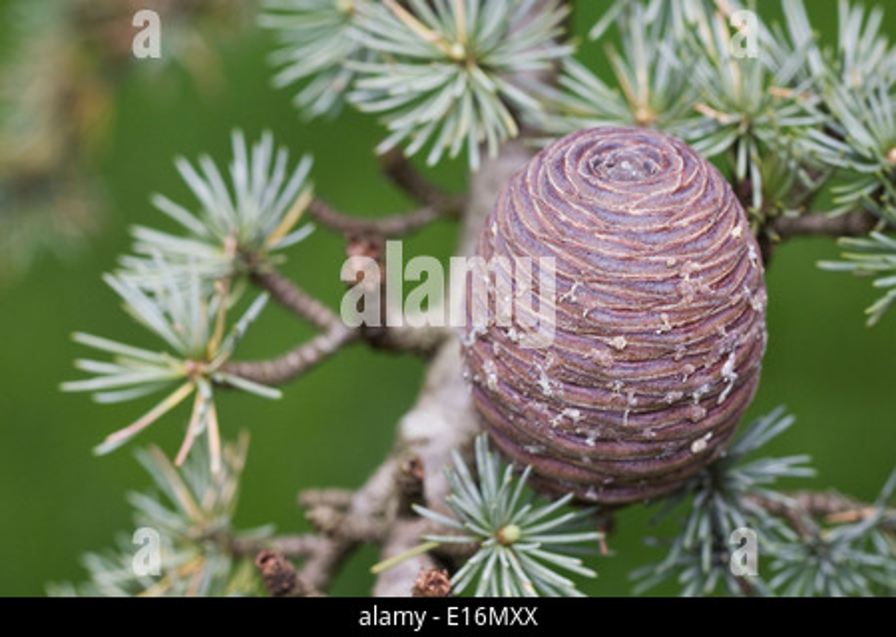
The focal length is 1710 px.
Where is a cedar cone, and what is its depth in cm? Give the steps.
Location: (616, 315)
Edge pixels: (600, 502), (632, 132)
Apparent span = sqrt((632 - 600)**2 + (502 - 132)**2) = 371 px
True span ~ 7.0 cm
Depth = focal length * true span / apparent span = 1710 * 7.0 / 371 = 32.3 cm
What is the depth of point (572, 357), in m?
0.320
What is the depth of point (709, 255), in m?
0.318
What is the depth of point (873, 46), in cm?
38.7
